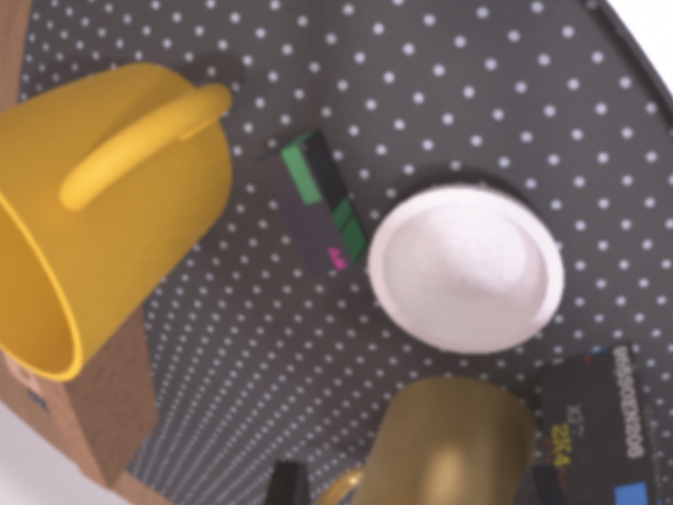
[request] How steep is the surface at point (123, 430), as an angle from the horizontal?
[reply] 90 deg
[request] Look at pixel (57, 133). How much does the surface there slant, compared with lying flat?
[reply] 89 deg
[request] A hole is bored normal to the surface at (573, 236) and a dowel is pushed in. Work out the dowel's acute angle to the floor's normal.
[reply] 0 deg
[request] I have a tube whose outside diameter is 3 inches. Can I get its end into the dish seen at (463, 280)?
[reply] no
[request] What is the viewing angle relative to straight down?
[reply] 39 deg
